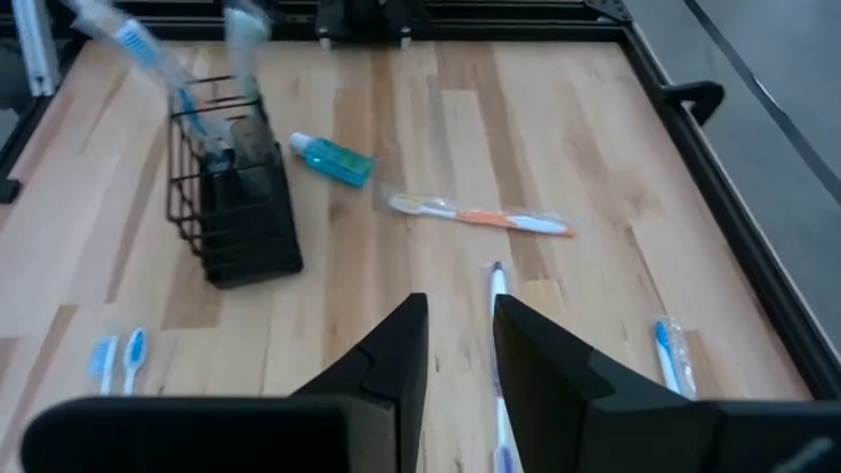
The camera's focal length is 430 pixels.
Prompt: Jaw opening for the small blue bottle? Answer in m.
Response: 0.035 m, roughly.

